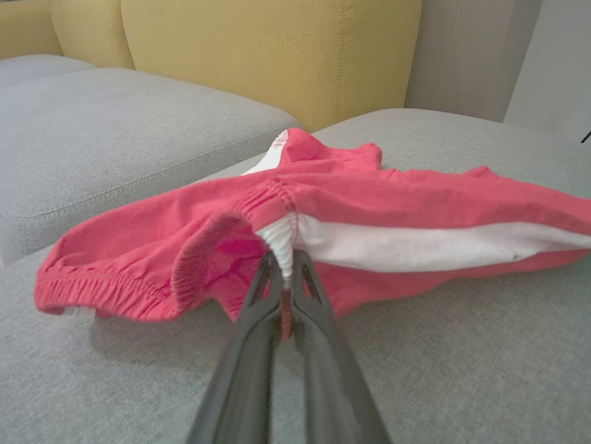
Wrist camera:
Q1. Is the spot at (577, 331) more than 3 inches from where the picture was taken?
A1. yep

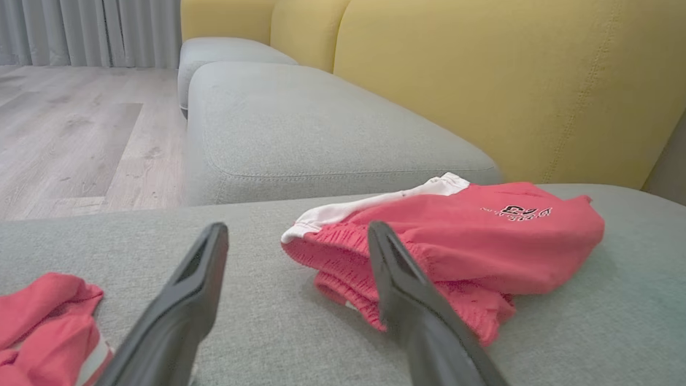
Q2. Is the spot at (69, 9) more than 40 inches from where the picture was taken?
A2. yep

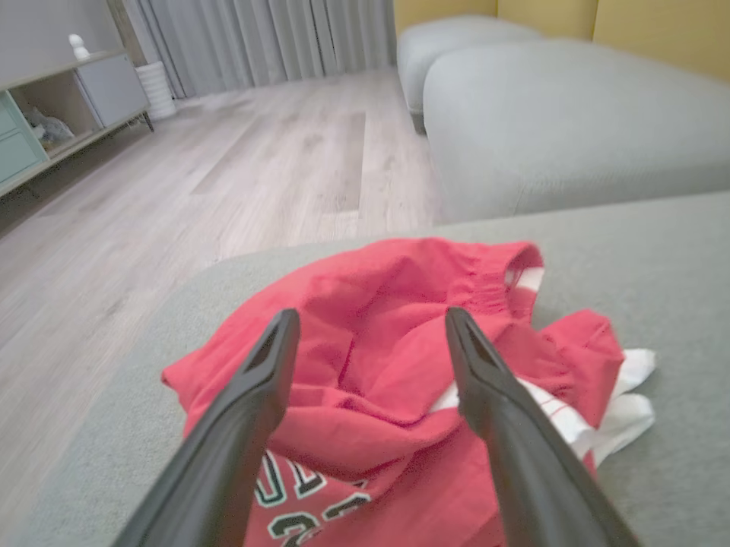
Q3. Is the spot at (693, 384) more than 20 inches from where the picture was taken?
A3. nope

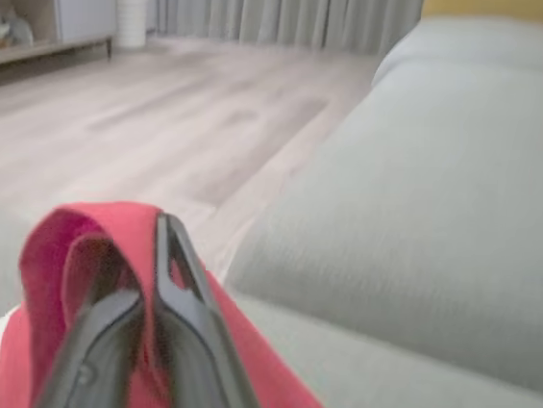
Q4. Is the spot at (488, 56) more than 110 inches from where the picture was taken?
A4. nope

